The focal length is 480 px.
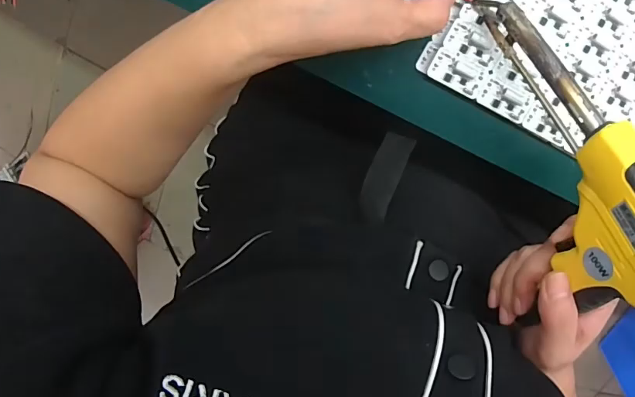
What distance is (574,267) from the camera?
22.3 centimetres

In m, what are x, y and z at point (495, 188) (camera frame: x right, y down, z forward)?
(0.167, -0.008, 0.429)

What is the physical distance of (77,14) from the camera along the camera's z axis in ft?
3.602

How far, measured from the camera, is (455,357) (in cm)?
21.0

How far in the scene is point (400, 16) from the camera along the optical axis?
0.207 metres

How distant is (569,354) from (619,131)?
0.444 ft

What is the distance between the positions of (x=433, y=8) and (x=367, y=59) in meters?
0.065

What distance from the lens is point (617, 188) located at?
18.0 centimetres

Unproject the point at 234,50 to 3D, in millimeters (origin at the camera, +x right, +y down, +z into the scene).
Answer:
(-39, -64, 205)

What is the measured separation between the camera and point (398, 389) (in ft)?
0.639

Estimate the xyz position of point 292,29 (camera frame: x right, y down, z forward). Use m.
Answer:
(-0.013, -0.071, 0.195)

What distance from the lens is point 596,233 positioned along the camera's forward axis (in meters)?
0.202

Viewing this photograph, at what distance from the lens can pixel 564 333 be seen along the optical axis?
228 millimetres

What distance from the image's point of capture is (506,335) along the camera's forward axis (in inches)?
10.65
